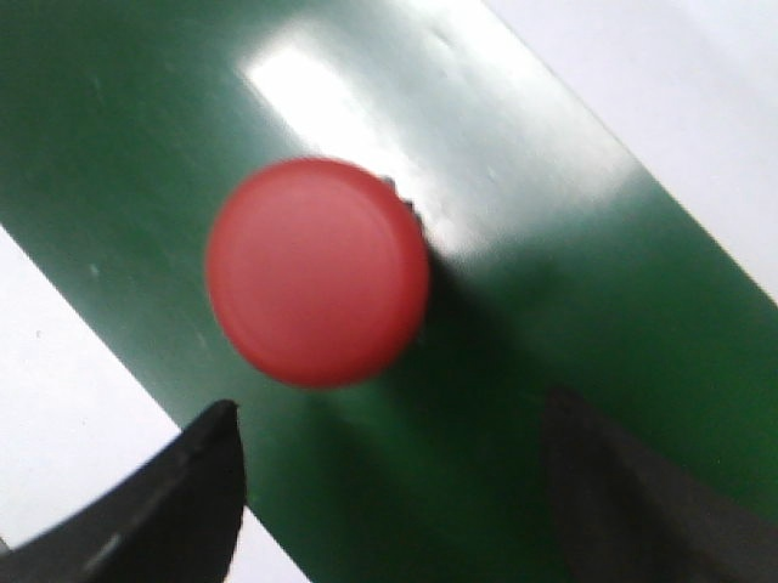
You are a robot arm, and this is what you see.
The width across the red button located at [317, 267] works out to 4.0 cm.
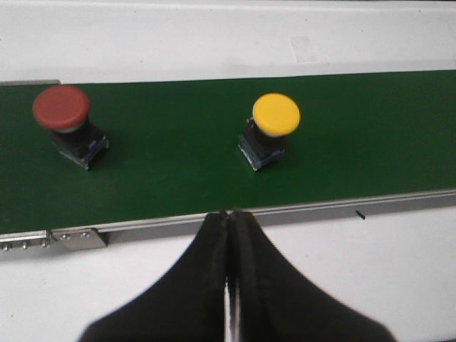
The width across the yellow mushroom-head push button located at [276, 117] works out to 3.7 cm.
